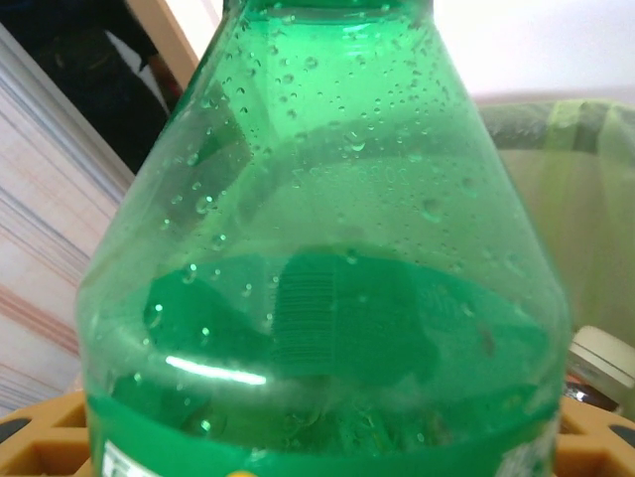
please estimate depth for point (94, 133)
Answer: Point (94, 133) sits about 24 in away.
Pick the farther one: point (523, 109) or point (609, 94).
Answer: That would be point (609, 94).
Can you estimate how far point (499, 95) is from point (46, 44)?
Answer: Somewhere around 26 in.
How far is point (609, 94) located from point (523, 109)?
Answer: That's roughly 6 in.
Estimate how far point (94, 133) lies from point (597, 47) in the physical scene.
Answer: Close to 25 in.
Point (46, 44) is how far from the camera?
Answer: Looks like 24 in.
